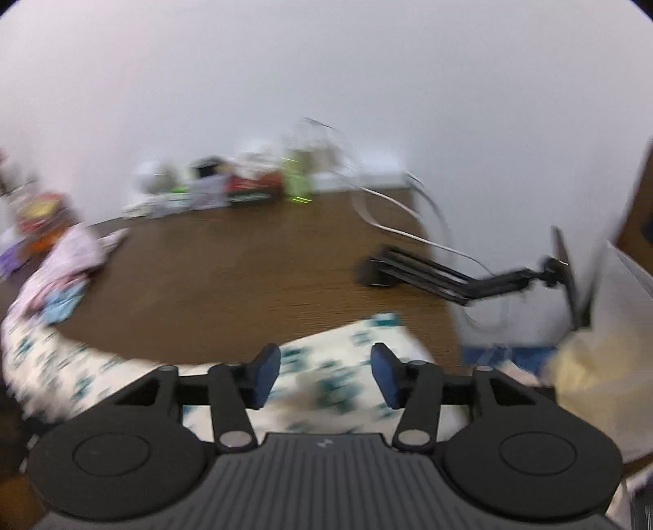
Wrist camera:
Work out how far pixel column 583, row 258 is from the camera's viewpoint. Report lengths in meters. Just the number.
0.582
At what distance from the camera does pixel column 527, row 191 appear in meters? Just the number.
0.526
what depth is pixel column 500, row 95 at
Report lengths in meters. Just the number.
0.425
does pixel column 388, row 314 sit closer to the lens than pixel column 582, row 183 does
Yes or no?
yes
